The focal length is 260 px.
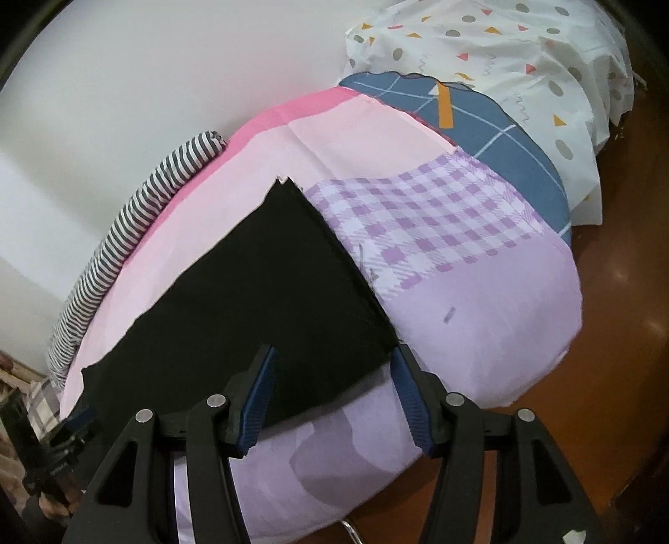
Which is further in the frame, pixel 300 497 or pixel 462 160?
pixel 462 160

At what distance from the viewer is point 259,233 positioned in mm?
206

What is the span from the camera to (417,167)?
23.9 centimetres

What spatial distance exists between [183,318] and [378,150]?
10.50 inches

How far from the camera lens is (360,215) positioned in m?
0.18

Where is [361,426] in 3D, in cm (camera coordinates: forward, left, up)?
(11.2, -1.3, -6.9)

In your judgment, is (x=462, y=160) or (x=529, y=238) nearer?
(x=529, y=238)

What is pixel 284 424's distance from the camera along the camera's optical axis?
0.415ft

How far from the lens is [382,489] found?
97 millimetres

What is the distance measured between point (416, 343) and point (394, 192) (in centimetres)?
14.8

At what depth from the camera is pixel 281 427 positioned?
4.99 inches

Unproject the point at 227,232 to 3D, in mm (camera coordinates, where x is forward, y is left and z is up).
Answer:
(253, 113, 56)

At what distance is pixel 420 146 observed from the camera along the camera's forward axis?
249 millimetres

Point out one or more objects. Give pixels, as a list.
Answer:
- white dotted quilt (523, 63)

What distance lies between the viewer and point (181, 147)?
40.9 cm

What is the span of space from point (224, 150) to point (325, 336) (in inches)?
18.15

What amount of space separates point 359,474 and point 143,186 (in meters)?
0.59

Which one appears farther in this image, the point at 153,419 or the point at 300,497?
the point at 300,497
